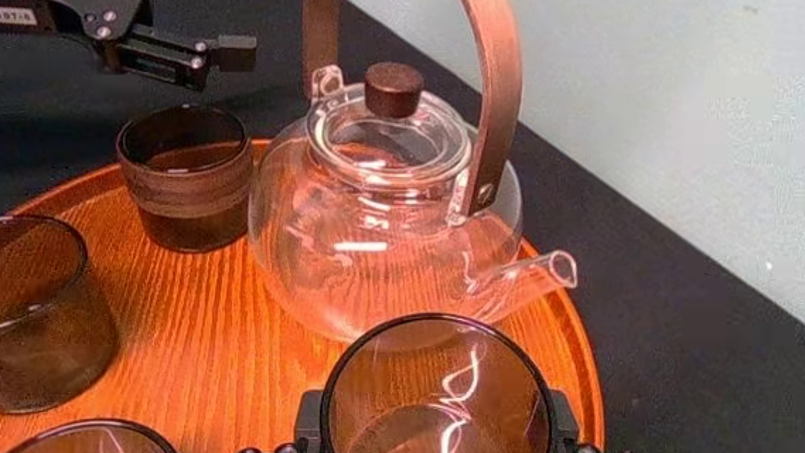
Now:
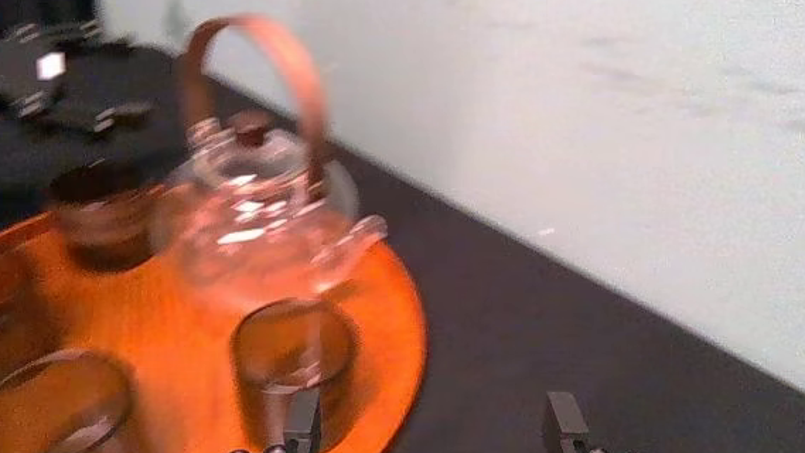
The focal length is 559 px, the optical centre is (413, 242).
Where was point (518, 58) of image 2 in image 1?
[795, 9]
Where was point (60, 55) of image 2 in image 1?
out of view
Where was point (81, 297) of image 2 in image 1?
[155, 279]
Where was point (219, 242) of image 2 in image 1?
[333, 247]
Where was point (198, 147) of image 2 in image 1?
[318, 104]
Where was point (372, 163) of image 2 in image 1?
[525, 128]
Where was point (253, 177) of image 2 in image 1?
[389, 162]
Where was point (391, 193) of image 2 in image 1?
[548, 174]
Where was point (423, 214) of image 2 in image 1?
[591, 210]
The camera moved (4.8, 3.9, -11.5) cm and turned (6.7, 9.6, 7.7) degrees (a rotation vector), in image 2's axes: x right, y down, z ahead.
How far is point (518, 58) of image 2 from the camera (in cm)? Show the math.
Same point in image 1: (795, 9)
Lens distortion: small
Without the rotation = (795, 9) rotated by (-6.7, -9.6, -7.7) degrees = (633, 62)
Shift in x = 633 - 518 = 115 px
Pixels from centre = 633 - 413 = 220 px
Depth = (focal length * move right - pixels from centre * move ahead) / shift = (559 * 4.8 - 220 * (-11.5)) / 115 = (2683.2 - (-2530)) / 115 = 5213.2 / 115 = 45.3 cm
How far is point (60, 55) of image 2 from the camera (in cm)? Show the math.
Same point in image 1: out of view, so can't triangulate
Estimated depth: about 39.9 cm
